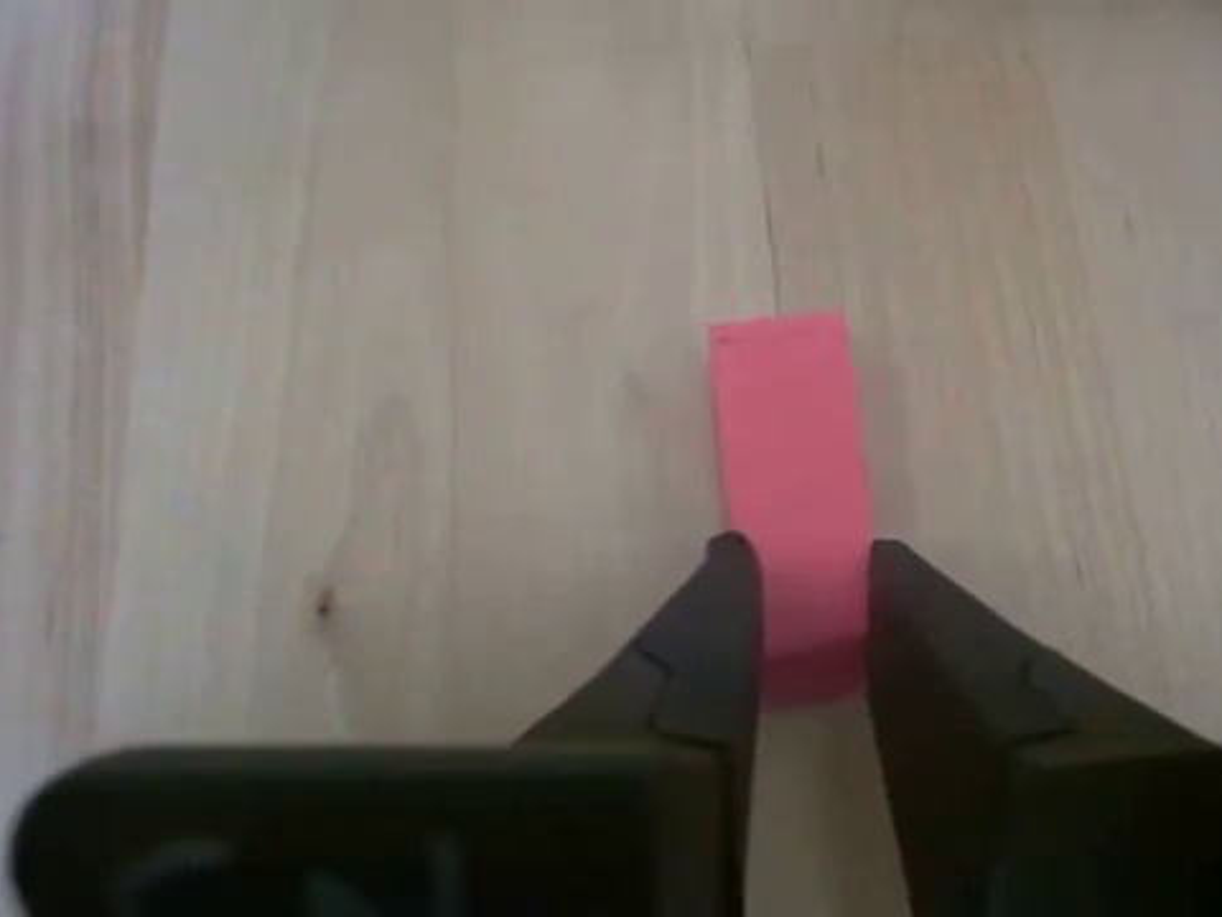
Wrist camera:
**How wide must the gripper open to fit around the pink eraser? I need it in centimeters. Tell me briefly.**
About 1.8 cm.

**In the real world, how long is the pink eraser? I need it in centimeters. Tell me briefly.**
I'd say 4.7 cm.

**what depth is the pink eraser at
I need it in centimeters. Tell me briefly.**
Roughly 10.3 cm.

